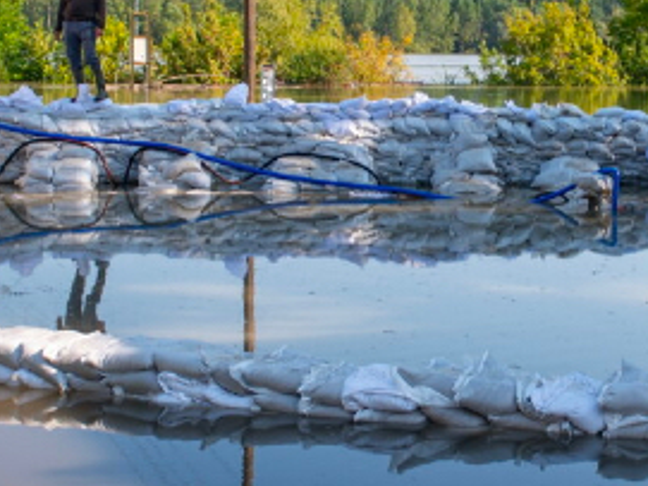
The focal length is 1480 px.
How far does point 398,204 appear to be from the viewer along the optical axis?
16.2 m

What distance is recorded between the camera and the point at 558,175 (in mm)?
17400

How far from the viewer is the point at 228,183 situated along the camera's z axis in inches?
709

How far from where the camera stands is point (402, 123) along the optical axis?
1883 centimetres

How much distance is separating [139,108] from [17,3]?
34.8 meters

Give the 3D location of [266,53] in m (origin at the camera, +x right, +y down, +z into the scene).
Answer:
(-1.95, -6.49, 50.86)

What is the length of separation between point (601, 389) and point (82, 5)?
13996mm

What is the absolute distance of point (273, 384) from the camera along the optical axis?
6522 mm

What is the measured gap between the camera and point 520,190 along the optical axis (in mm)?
18020

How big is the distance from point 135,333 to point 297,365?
6.23 ft

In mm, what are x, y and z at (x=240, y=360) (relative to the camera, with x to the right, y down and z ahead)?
(-369, 522, 6696)

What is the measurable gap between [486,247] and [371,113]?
275 inches

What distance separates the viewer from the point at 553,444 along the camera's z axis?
19.9 ft

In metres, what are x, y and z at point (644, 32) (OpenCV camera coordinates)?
(9.66, -6.34, 43.77)

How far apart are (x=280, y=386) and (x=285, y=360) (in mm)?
229

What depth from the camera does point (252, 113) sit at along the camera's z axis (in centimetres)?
1879

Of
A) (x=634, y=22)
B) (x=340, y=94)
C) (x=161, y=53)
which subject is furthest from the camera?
(x=161, y=53)

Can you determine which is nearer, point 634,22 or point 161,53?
point 634,22

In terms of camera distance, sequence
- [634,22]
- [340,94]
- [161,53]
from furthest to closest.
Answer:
1. [161,53]
2. [634,22]
3. [340,94]

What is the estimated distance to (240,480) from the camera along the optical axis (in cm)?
559

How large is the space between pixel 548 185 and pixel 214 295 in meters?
8.59

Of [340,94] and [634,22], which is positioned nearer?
[340,94]
